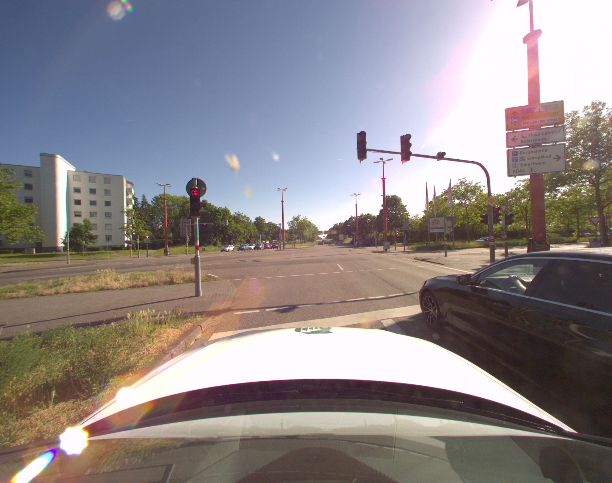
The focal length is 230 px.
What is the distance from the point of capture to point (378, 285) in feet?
26.2

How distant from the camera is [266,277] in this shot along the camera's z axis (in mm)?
10359

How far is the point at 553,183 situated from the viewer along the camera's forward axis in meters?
23.2

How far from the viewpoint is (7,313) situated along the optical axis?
18.8 feet

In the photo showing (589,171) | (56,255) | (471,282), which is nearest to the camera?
(471,282)

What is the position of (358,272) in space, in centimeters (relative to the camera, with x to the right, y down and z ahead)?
(237, 158, 1118)

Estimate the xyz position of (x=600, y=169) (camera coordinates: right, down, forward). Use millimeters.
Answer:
(25760, -6157, 20330)

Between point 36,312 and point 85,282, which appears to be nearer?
point 36,312

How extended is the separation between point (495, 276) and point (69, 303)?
32.2 ft

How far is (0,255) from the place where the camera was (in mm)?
40892

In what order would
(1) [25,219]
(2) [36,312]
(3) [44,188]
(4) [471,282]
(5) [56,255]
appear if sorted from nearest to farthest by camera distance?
1. (4) [471,282]
2. (2) [36,312]
3. (1) [25,219]
4. (5) [56,255]
5. (3) [44,188]

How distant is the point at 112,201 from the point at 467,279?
73729 millimetres

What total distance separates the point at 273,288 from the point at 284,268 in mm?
5285

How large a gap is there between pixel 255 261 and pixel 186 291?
11.1 m

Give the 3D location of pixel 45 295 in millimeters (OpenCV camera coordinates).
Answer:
(-9028, 1864, 7796)

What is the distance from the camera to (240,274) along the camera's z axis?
1138 cm

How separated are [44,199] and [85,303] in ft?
211

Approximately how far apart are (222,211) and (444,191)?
54513 mm

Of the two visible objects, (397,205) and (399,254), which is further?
(397,205)

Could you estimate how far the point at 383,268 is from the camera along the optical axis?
1252cm

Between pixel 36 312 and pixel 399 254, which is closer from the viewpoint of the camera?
pixel 36 312

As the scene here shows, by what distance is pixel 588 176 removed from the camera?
76.8 ft

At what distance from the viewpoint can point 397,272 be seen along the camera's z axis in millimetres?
11088
